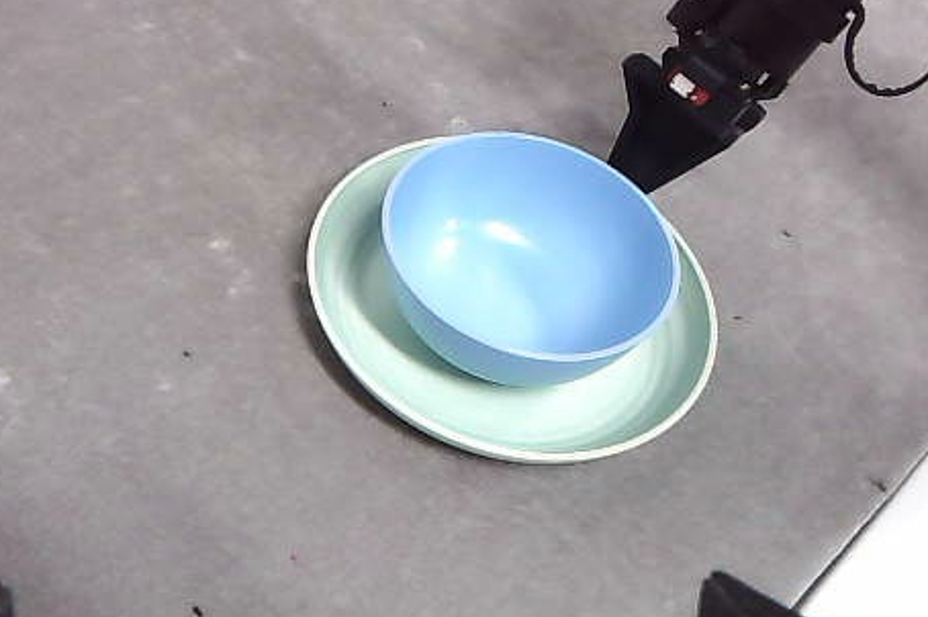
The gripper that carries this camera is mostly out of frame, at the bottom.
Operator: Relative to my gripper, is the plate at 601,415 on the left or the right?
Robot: Right
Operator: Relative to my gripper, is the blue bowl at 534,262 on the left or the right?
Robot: Right
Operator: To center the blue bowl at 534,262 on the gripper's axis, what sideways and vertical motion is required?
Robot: Right: 8.8 centimeters, down: 3.8 centimeters
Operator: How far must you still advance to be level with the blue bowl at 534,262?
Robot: Roughly 36.0 centimeters
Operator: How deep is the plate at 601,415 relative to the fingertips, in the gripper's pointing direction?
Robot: Roughly 29.4 centimeters
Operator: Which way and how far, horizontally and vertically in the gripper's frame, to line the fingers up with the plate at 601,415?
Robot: Right: 11.1 centimeters, down: 9.5 centimeters
